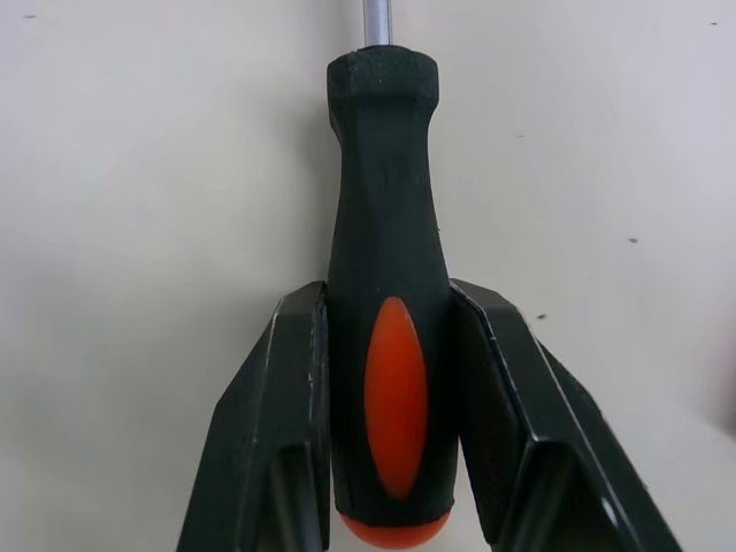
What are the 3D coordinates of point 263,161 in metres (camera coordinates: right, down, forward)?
(-0.024, -0.026, 0.105)

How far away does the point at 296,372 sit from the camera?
6.3 cm

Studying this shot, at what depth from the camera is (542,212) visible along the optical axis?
0.353ft

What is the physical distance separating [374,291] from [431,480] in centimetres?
3.4

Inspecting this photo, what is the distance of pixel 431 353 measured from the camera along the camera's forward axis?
0.08 meters

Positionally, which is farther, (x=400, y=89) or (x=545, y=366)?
(x=400, y=89)

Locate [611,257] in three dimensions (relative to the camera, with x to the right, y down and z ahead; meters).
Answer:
(0.059, -0.004, 0.109)

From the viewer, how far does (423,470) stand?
0.08 metres

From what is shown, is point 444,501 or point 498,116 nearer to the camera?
point 444,501

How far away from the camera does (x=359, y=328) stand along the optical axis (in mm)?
78

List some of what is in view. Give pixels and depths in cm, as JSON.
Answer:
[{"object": "ribbed black-orange screwdriver", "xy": [385, 206], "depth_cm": 8.3}]

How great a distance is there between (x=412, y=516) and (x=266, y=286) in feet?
0.18

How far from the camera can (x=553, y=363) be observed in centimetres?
6.4

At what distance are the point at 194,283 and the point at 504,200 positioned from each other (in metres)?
0.07

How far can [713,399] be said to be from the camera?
0.11m

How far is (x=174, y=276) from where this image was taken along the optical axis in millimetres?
105

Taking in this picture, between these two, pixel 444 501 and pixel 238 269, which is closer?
pixel 444 501
